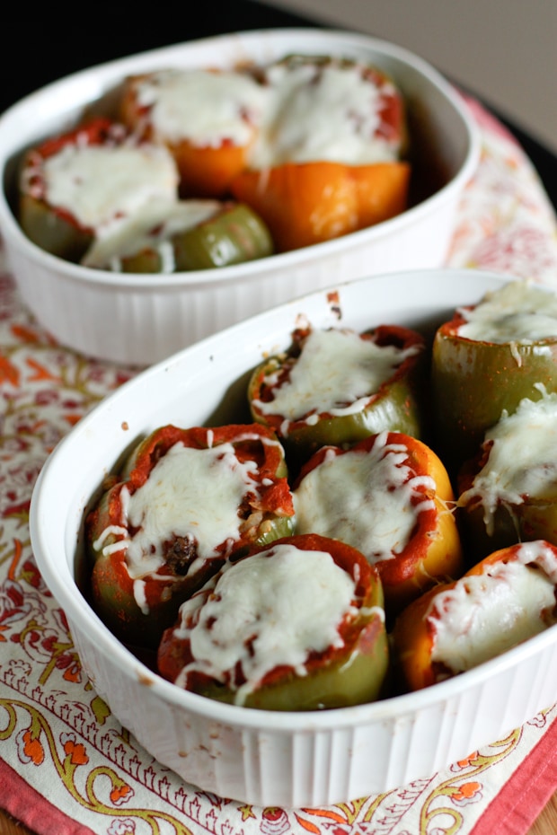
Q1. How wide is the stuffed pepper seen at [284, 630] from the gripper's point of view (mm)? A rough figure will do.
A1. 79

